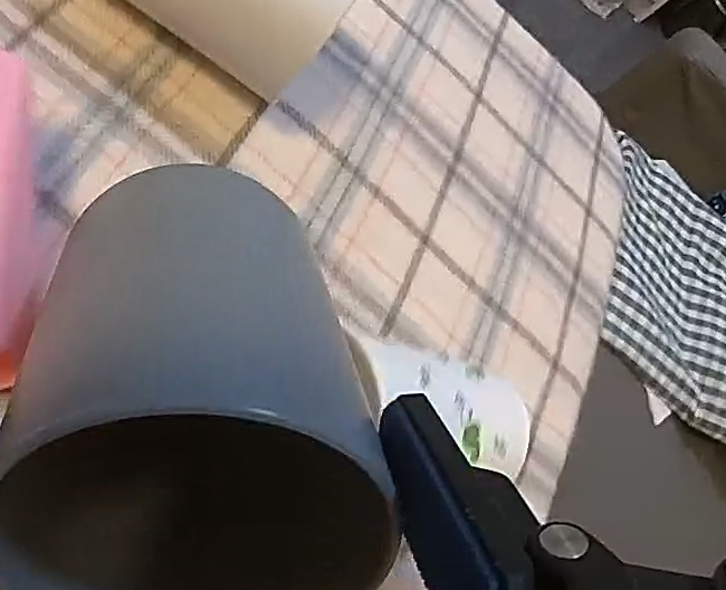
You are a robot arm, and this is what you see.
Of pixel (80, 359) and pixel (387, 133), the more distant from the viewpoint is pixel (387, 133).
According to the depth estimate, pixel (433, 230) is 12.2 in from the camera.
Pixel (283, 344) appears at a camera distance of 4.0 in.
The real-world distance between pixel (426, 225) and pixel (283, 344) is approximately 8.4 in.
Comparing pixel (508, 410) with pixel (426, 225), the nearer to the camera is pixel (508, 410).
